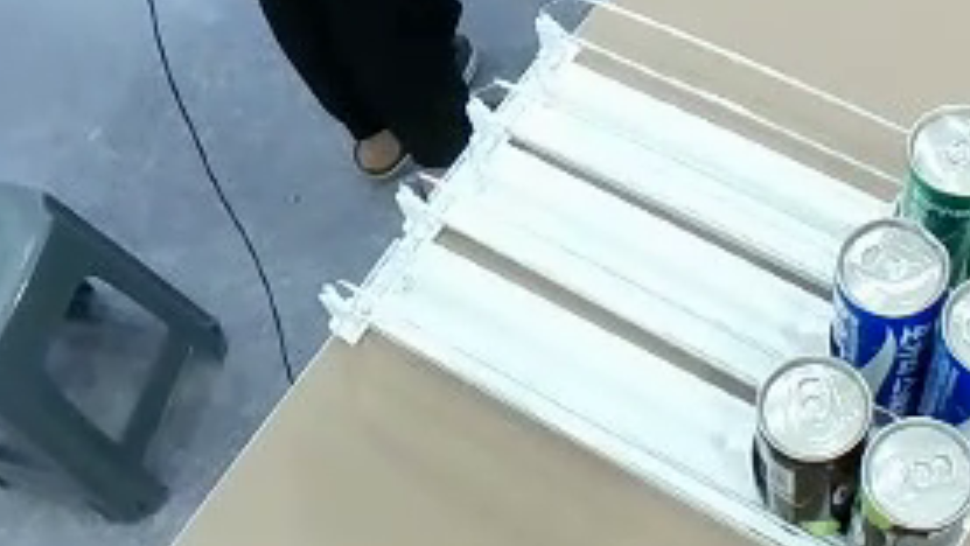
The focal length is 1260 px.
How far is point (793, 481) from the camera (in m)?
0.573
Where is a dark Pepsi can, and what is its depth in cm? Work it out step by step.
Pixel: (891, 285)
Opposite edges: (833, 303), (936, 325)
Size in pixels = sqrt((936 - 833)^2 + (325 - 303)^2) = 105 px
Actual size ≈ 4.8 cm
Depth = focal length * actual size / size in pixels = 1260 * 4.8 / 105 = 57.6 cm
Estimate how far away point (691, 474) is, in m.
0.675
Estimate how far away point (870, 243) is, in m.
0.562
